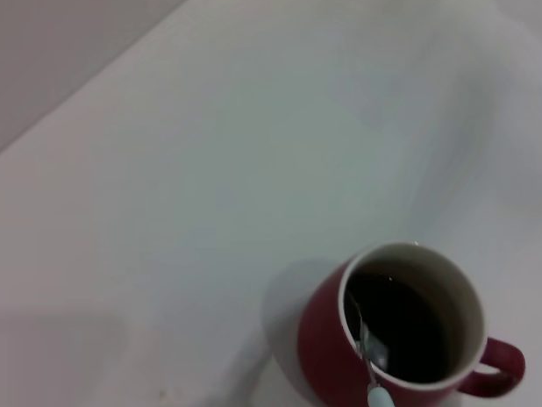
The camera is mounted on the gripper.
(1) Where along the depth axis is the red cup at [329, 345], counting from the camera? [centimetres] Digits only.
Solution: 27.7
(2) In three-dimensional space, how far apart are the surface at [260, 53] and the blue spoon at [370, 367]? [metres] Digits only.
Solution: 0.303
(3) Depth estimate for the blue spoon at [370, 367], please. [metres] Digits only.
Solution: 0.249
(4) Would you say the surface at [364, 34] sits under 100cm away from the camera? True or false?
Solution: true
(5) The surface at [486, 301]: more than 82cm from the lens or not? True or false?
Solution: false
